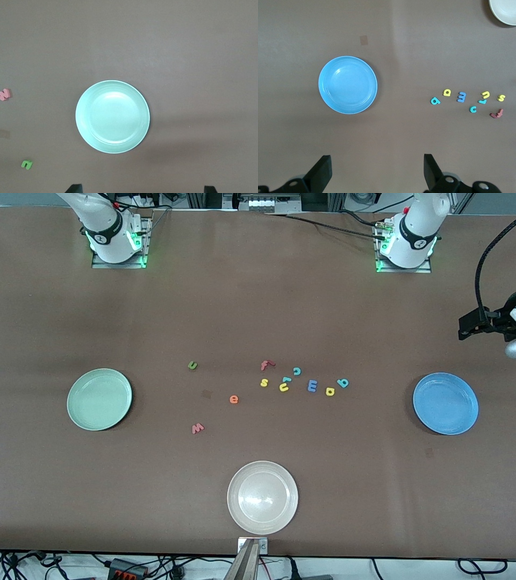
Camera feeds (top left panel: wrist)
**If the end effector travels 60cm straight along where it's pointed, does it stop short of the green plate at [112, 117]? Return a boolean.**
false

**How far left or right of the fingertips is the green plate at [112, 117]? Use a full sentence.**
For the fingers to line up with the green plate at [112, 117], the hand should shift 11.3cm left.

